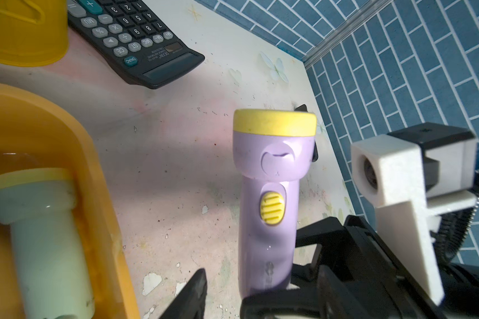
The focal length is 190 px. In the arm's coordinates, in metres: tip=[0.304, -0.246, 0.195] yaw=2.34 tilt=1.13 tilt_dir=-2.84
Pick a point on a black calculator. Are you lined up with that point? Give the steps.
Black calculator: pixel (110, 16)
Where the gripper would land, going straight down: (242, 269)
Offset right in the image: about -0.121 m
Offset up in the image: about 0.269 m
Image right, in the arm's axes = (cos(yaw), sin(yaw)) = (cos(2.34), sin(2.34)) = (-0.696, 0.718)
Image up, in the arm's axes = (-sin(yaw), cos(yaw)) = (-0.718, -0.696)
Move = offset right * image right + offset up * image up = -0.121 * (-0.696, 0.718) + 0.269 * (-0.718, -0.696) = (-0.109, -0.274) m
Goal = tip + move = (0.304, -0.246) + (-0.109, -0.274) = (0.195, -0.520) m
Distance to move = sqrt((-0.109)^2 + (-0.274)^2) = 0.295 m
Lined up (within 0.02 m)? 0.295 >= 0.02, so no
